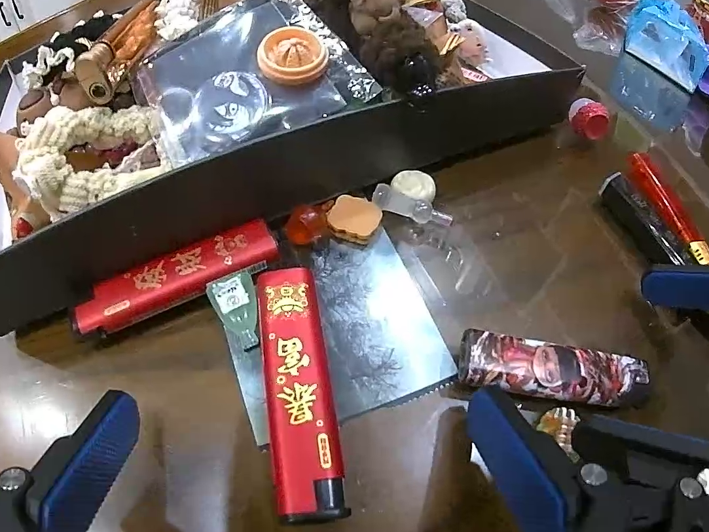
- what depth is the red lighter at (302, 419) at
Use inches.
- Seen from the camera, the red lighter at (302, 419) lies at a depth of 4.1 inches.
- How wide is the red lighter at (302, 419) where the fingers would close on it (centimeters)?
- Edge to edge, the red lighter at (302, 419) spans 1.8 centimeters.
